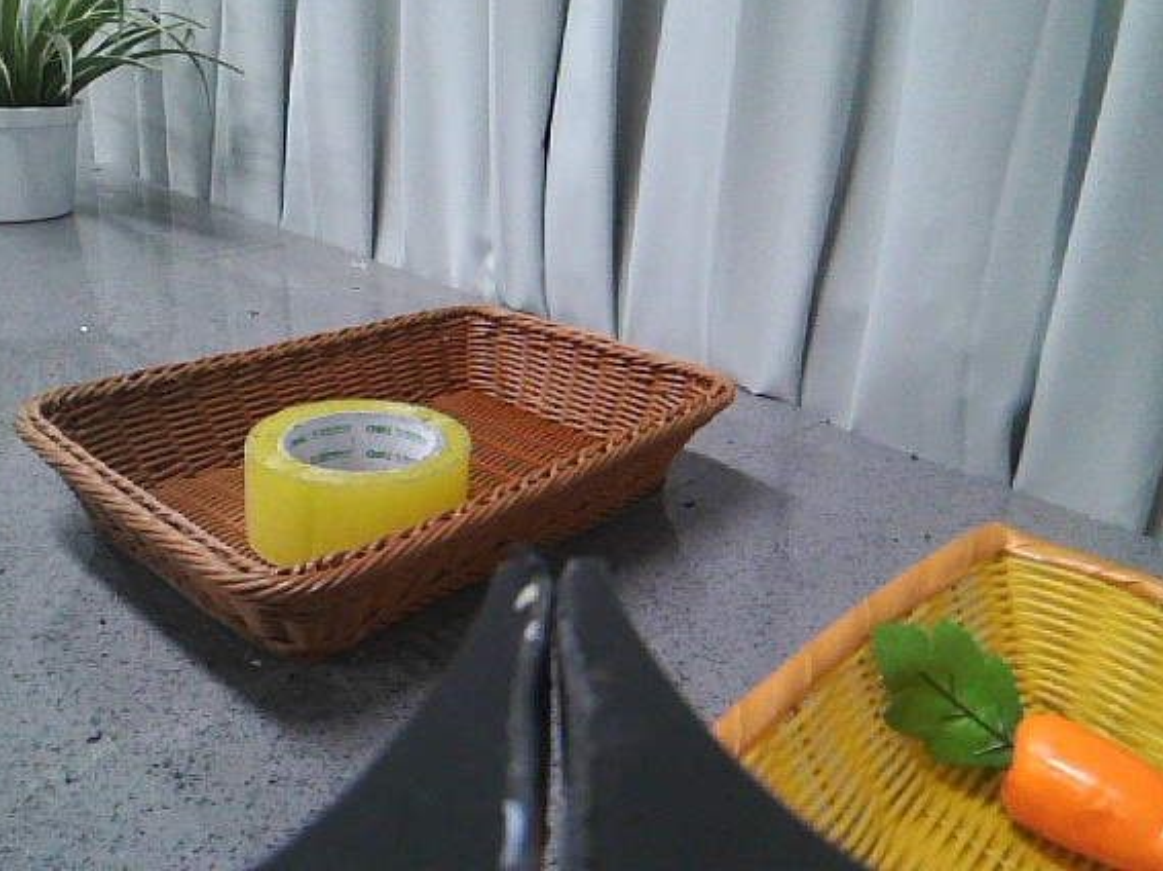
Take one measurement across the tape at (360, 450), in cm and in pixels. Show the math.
Actual size ≈ 10.5 cm
Opposite edges: (244, 490), (467, 465)
Size in pixels = √((467 − 244)² + (490 − 465)²) = 224 px
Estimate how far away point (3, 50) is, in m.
1.086
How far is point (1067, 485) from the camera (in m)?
0.634
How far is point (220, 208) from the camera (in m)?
1.311
